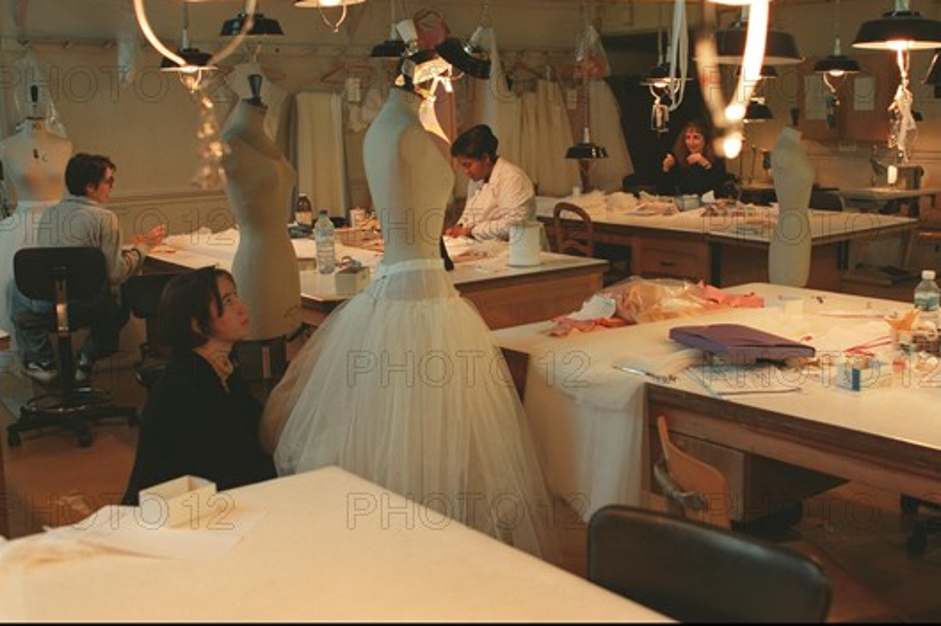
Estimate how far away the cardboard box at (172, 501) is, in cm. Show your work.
Opposite edges: (139, 515), (217, 491)
Actual size ≈ 15.8 cm
Size in the image = sqrt((217 - 139)^2 + (515 - 491)^2) = 82 px
Focal length ≈ 1080 px
Distance = focal length * actual size / size in the image = 1080 * 15.8 / 82 = 208.1 cm
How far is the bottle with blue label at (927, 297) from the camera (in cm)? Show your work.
Opposite edges: (929, 269), (925, 322)
Actual size ≈ 16.2 cm
Size in the image = sqrt((929 - 925)^2 + (322 - 269)^2) = 53 px
Distance = focal length * actual size / size in the image = 1080 * 16.2 / 53 = 330.1 cm
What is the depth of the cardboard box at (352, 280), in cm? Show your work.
Opposite edges: (333, 277), (370, 277)
Actual size ≈ 15.1 cm
Size in the image = 370 - 333 = 37 px
Distance = focal length * actual size / size in the image = 1080 * 15.1 / 37 = 440.8 cm
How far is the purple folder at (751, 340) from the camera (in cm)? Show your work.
Opposite edges: (669, 332), (815, 351)
Actual size ≈ 40.2 cm
Size in the image = sqrt((815 - 669)^2 + (351 - 332)^2) = 147 px
Distance = focal length * actual size / size in the image = 1080 * 40.2 / 147 = 295.3 cm
